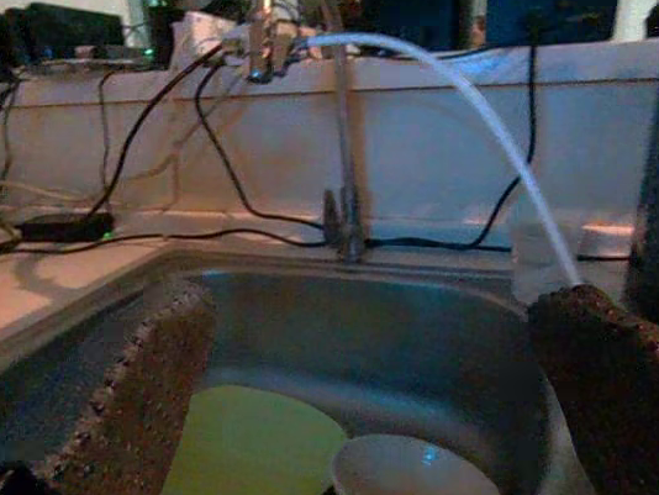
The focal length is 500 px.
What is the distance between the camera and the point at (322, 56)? roughly 58.0cm
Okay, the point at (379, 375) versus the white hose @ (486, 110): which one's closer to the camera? the white hose @ (486, 110)
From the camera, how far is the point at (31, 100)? roughly 74.3cm
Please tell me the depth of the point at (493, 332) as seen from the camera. roughly 47.4cm
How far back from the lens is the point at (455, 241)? roughly 59.6cm
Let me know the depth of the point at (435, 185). roughly 59.0cm
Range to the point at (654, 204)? roughly 37.0cm
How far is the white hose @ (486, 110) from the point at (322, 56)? roughly 33.9cm
